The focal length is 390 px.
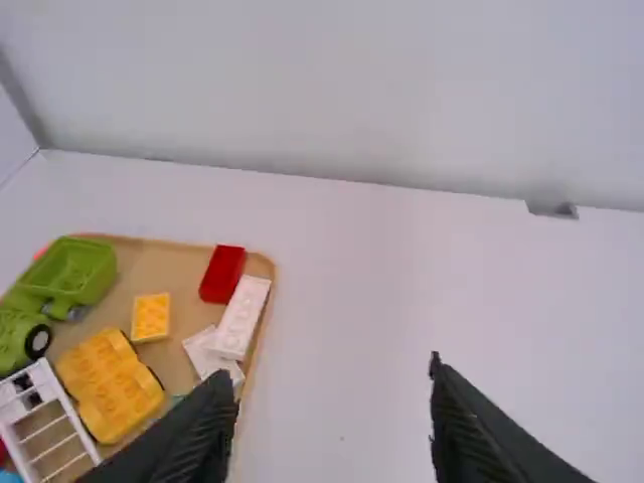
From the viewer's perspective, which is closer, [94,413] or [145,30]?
[94,413]

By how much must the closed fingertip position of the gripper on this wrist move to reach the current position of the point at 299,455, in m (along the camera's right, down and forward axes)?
(-0.026, 0.137, 0.224)

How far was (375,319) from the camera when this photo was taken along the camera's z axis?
0.41 m

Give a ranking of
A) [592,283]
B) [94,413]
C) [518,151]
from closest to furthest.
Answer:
[94,413] < [592,283] < [518,151]

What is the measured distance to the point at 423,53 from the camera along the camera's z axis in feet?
1.49

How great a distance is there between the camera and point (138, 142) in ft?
1.95

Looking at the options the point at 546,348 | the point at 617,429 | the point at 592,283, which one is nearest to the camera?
the point at 617,429

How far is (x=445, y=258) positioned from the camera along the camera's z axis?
472 mm

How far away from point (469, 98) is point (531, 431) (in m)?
0.38

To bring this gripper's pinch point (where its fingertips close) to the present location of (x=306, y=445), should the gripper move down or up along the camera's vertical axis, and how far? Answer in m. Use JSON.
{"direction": "down", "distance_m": 0.131}

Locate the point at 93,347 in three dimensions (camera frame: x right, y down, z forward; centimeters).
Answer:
(-21.1, 9.1, 34.6)

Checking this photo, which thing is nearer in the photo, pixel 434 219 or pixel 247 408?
pixel 247 408

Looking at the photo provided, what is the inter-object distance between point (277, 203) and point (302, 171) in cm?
9.4

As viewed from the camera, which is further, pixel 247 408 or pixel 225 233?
pixel 225 233

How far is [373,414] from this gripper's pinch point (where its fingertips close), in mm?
276

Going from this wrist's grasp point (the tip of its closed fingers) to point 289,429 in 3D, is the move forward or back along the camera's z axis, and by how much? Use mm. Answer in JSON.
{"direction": "forward", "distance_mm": 237}

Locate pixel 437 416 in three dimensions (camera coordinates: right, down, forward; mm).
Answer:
(25, 40, 90)

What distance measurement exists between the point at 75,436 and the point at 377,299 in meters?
0.30

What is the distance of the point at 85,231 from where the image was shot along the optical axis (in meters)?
0.48

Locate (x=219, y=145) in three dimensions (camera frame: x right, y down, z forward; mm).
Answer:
(-164, -148, 581)

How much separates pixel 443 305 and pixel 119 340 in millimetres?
320

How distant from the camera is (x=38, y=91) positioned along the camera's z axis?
55.3 centimetres

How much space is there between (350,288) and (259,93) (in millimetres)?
285

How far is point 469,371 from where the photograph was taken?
14.70 inches

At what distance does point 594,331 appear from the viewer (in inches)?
16.05

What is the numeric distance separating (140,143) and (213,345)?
0.39m

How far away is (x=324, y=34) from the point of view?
45.4 cm
